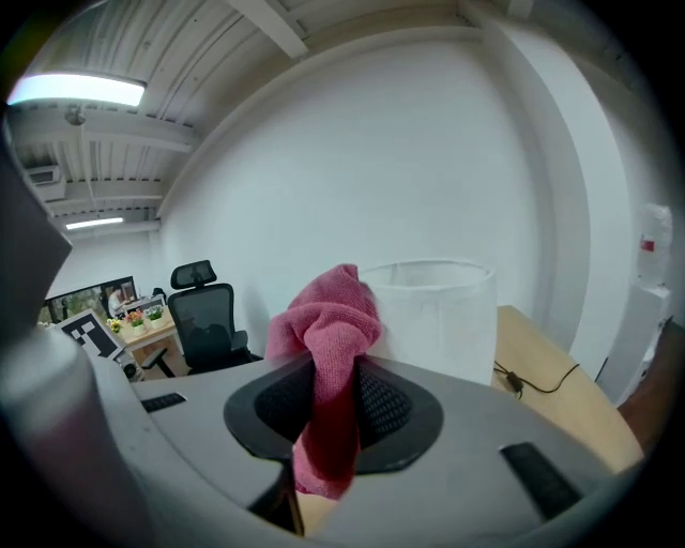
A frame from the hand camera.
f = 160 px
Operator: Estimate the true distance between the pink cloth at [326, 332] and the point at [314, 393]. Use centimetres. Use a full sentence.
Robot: Measured point to point, the pink cloth at [326, 332] and the point at [314, 393] are 4.0cm apart.
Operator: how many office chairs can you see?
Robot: just one
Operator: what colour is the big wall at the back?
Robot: white
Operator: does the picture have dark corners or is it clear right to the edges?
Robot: the corners are dark, like it was shot through a round fisheye lens.
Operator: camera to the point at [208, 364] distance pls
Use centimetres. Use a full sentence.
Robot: The point at [208, 364] has a depth from the camera of 87.9cm.
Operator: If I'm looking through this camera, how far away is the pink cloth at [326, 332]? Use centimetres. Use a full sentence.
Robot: The distance from the camera to the pink cloth at [326, 332] is 9.6cm.
